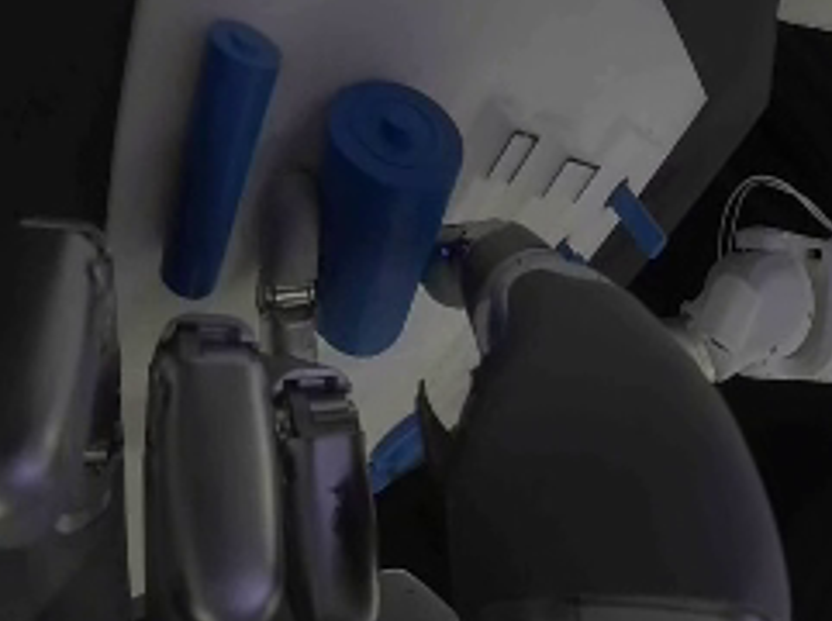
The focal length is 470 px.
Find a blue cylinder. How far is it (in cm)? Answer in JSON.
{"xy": [239, 67], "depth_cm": 7.0}
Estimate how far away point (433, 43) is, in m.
0.113
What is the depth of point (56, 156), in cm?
7.8
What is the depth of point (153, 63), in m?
0.075
